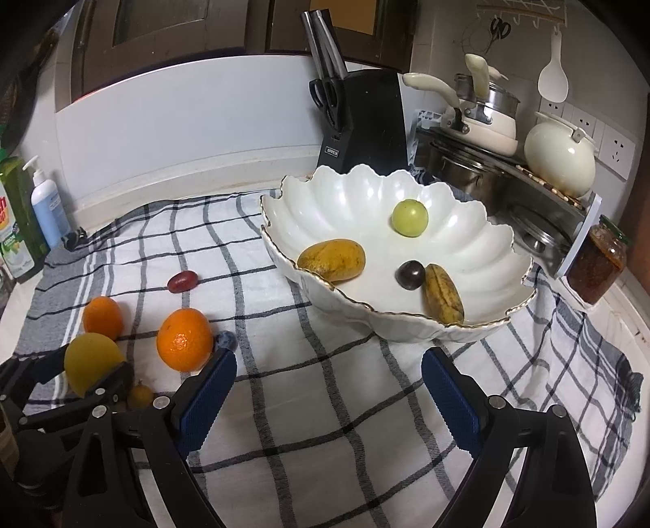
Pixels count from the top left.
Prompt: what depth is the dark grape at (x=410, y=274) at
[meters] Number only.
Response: 0.233

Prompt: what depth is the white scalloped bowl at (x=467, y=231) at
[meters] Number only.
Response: 0.297

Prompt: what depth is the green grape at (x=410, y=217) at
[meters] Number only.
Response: 0.296

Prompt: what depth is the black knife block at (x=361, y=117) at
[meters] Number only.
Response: 0.329

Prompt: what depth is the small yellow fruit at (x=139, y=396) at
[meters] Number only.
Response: 0.127

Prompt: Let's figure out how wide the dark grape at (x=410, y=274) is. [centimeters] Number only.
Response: 3.0

